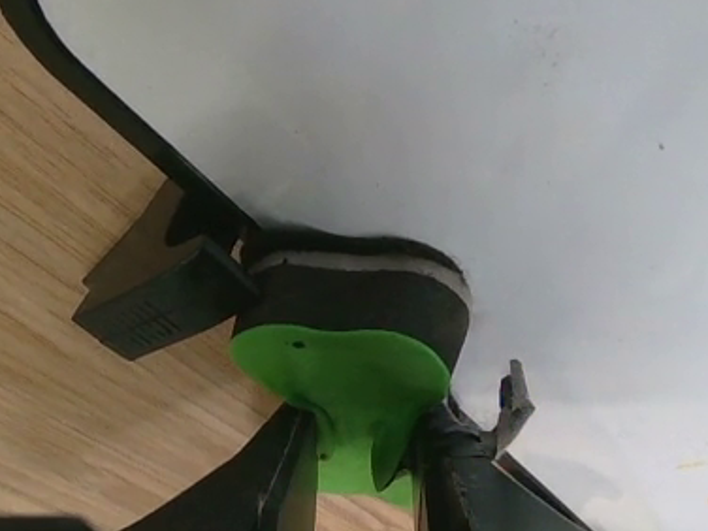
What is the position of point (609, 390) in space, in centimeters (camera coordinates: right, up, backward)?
(4.9, -2.4, -13.7)

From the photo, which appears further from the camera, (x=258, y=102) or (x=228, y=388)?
(x=228, y=388)

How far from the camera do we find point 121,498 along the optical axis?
0.15m

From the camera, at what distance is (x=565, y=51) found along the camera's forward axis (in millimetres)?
82

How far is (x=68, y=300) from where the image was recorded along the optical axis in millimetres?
136

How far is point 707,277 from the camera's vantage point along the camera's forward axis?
105mm

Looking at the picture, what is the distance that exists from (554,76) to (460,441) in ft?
0.19

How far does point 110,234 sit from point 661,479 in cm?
13.0

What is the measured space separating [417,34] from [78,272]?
0.08m

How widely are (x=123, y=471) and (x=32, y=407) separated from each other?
25 millimetres

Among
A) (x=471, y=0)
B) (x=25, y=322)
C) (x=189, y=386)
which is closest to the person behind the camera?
(x=471, y=0)

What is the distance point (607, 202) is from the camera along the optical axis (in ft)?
0.32

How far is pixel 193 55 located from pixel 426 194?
0.118 ft

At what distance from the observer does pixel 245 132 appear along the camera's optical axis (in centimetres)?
10.4

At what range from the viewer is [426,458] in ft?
0.37

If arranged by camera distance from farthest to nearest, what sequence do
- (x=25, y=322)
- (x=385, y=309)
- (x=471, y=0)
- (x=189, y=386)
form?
(x=189, y=386), (x=25, y=322), (x=385, y=309), (x=471, y=0)

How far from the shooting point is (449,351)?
0.11 metres

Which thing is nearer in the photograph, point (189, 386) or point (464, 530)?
point (464, 530)

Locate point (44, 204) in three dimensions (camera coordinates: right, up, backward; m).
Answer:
(-0.053, 0.010, -0.128)

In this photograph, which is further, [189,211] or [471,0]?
[189,211]

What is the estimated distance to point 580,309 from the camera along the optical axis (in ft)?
0.39

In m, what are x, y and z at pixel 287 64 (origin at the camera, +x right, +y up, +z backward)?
(-0.008, 0.024, -0.092)

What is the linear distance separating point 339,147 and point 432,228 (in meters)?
0.02
